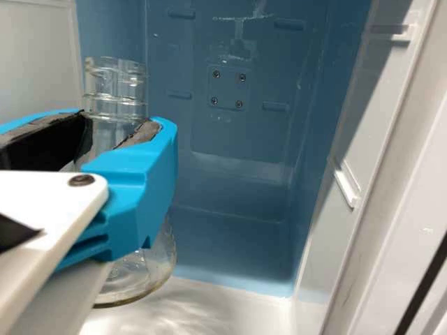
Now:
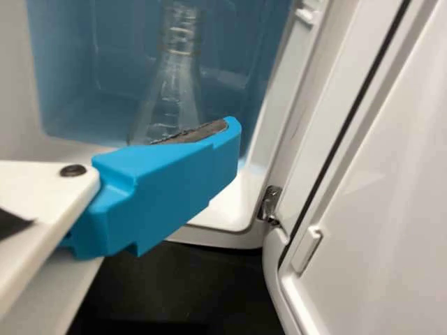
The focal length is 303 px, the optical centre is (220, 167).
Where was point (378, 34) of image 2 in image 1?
[427, 246]
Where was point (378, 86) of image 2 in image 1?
[434, 301]
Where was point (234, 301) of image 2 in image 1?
out of view
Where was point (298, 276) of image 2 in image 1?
out of view
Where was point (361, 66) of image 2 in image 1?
[412, 269]
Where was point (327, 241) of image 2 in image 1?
out of view
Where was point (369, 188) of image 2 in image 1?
out of view
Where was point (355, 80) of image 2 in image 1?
[408, 280]
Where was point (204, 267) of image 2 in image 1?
out of view
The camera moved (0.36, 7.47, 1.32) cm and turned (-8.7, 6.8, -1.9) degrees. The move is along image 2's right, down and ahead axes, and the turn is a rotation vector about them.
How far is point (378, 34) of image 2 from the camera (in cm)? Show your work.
Match in image 1: (427, 246)
Lens distortion: small
With the camera's turn undone = (427, 246) rotated by (8.7, -6.8, 1.9) degrees = (372, 200)
Disparity in y = 200 − 34 = 166 px
Pixels from centre = 200 − 167 = 33 px
Depth = (focal length × move down − pixels from centre × move ahead) ÷ disparity = (303 × 7.47 − 33 × 1.32) ÷ 166 = (2263.41 − 43.56) ÷ 166 = 2219.85 ÷ 166 = 13.4 cm
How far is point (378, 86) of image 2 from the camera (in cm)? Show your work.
Match in image 1: (434, 301)
Lens distortion: small
With the camera's turn undone = (434, 301) rotated by (8.7, -6.8, 1.9) degrees = (372, 248)
Disparity in y = 248 − 86 = 162 px
Pixels from centre = 248 − 167 = 81 px
Depth = (focal length × move down − pixels from centre × move ahead) ÷ disparity = (303 × 7.47 − 81 × 1.32) ÷ 162 = (2263.41 − 106.92) ÷ 162 = 2156.49 ÷ 162 = 13.3 cm
